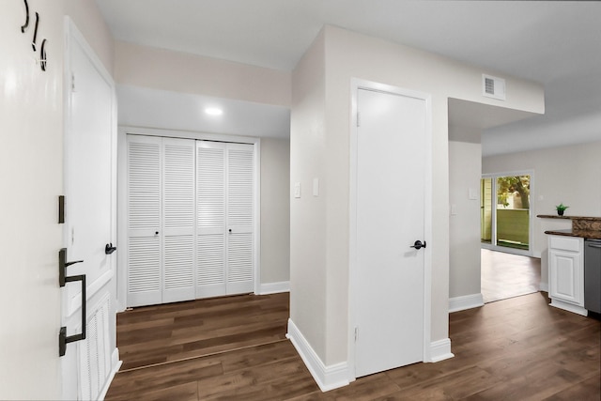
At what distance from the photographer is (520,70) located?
72.9 inches

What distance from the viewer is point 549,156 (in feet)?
14.8

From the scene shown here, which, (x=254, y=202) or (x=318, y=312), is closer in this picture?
(x=318, y=312)

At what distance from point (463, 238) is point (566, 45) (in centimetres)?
176

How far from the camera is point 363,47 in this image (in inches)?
63.2

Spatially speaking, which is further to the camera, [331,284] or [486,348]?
[331,284]

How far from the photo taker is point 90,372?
1.30m

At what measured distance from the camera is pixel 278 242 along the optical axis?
3.23m

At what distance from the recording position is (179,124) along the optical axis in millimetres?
2596

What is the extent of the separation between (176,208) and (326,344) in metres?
2.19

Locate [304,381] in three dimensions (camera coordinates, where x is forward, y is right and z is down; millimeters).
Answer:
(1589, 27, 1145)

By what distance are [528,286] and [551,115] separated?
191cm

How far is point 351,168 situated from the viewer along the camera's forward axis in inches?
61.7

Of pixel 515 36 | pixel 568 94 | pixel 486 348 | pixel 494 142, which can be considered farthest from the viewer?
pixel 494 142

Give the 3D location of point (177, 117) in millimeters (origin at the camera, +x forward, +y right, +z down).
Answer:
(2387, -1172, -784)

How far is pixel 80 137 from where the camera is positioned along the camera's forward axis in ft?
3.92

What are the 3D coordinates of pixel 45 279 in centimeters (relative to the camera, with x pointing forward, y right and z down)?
(91, -92, 29)

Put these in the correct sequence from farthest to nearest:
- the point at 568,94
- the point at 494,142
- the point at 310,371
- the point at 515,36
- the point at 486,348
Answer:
the point at 494,142, the point at 568,94, the point at 310,371, the point at 515,36, the point at 486,348

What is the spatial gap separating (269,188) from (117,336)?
204 centimetres

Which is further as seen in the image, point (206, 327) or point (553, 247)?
point (206, 327)

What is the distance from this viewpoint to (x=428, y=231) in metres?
1.76

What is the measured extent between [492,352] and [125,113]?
117 inches

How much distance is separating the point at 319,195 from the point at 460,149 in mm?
1871
